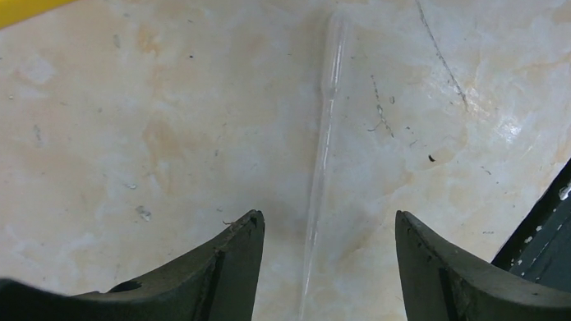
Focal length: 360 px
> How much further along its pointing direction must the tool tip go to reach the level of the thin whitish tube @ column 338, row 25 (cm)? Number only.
8.5
